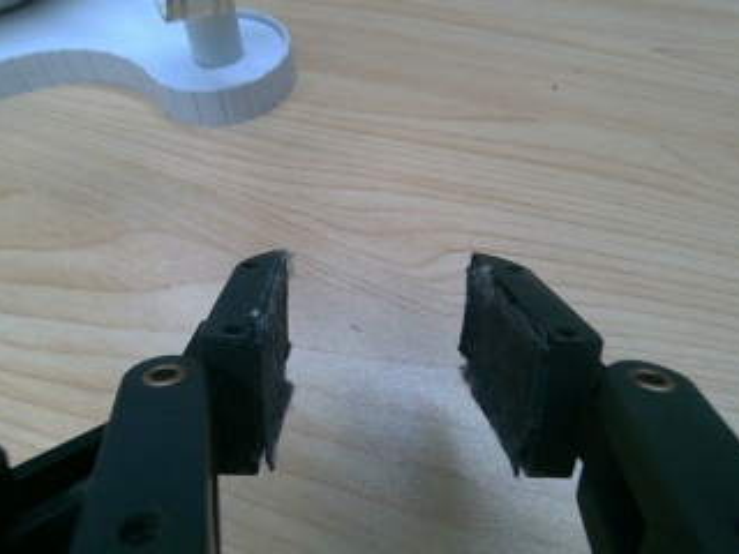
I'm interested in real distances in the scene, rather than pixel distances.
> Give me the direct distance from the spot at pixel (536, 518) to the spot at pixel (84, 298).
13.5 cm
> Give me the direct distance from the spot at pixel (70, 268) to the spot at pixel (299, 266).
7.2 cm
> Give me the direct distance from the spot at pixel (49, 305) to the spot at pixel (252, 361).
10.4 cm
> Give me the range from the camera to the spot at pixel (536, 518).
11.4 cm
